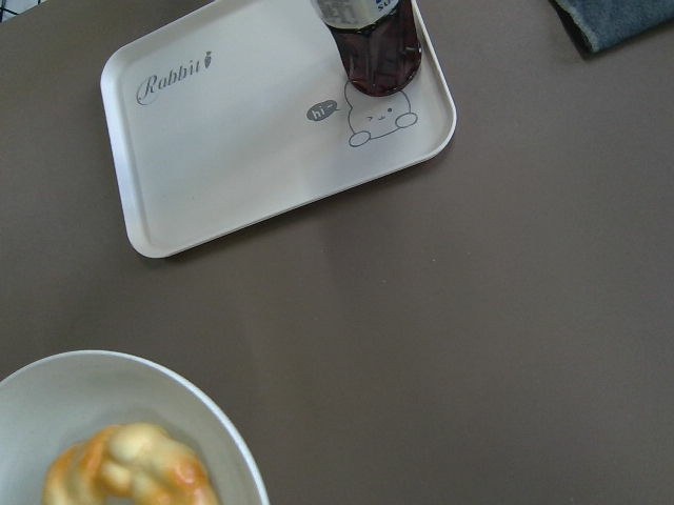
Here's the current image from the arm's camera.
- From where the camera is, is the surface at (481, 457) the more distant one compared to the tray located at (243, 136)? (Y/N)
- N
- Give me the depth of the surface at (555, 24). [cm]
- 38.2 centimeters
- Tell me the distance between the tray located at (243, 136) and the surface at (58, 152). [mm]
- 209 millimeters
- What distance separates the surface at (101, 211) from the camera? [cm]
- 47.1 centimeters
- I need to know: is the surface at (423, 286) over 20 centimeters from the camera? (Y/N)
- Y
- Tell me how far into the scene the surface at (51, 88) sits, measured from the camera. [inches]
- 20.2 inches
